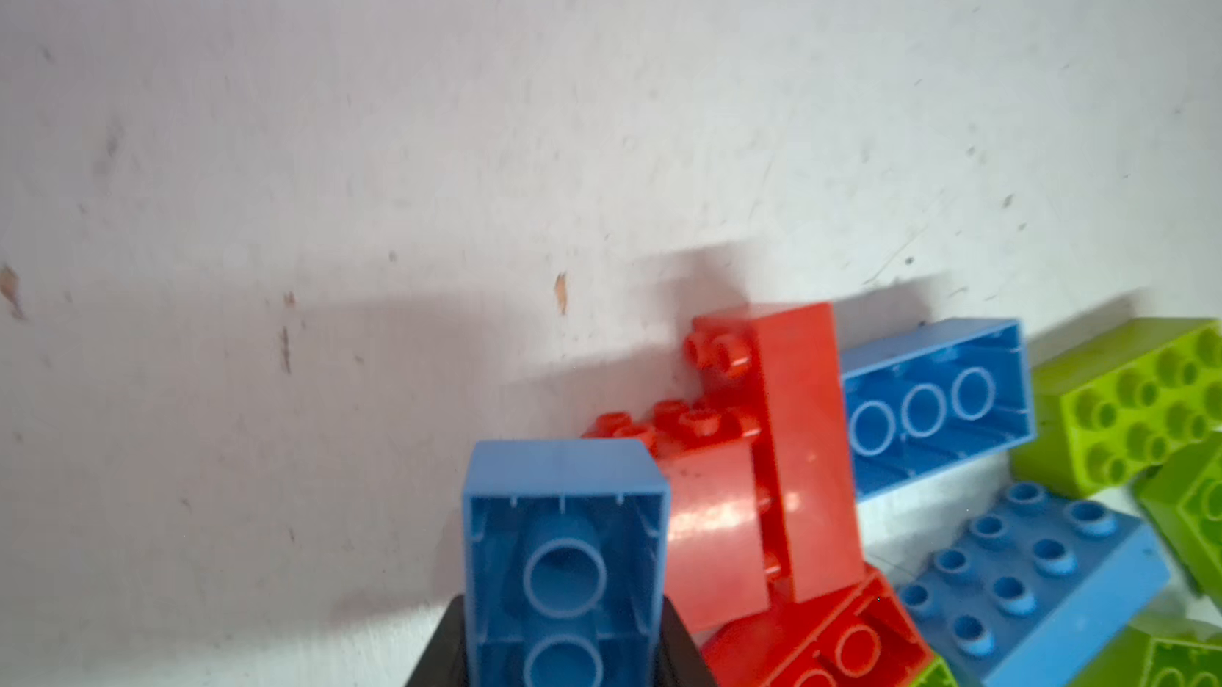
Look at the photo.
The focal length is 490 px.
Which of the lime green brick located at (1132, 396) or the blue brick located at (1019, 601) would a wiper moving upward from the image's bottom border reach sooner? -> the blue brick
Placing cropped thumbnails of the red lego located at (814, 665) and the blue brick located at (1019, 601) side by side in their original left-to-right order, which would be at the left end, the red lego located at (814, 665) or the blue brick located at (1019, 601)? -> the red lego
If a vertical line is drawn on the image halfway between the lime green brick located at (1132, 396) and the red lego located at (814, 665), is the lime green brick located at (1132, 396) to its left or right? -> right
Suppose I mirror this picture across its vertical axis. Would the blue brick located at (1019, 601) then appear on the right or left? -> left
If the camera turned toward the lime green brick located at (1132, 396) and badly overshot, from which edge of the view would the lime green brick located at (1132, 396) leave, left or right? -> left
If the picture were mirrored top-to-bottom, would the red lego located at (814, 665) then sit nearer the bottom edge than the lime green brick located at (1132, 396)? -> no
